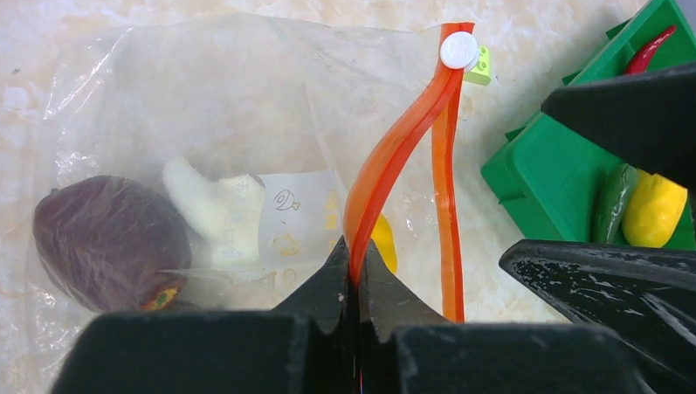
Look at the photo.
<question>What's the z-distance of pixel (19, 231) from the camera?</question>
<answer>0.24 m</answer>
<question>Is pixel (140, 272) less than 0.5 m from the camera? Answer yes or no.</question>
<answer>yes</answer>
